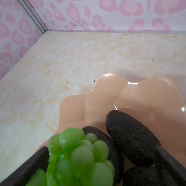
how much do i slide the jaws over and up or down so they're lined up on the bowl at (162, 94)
right by 3.9 inches and up by 0.3 inches
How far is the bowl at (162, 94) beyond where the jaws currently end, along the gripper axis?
3.1 inches
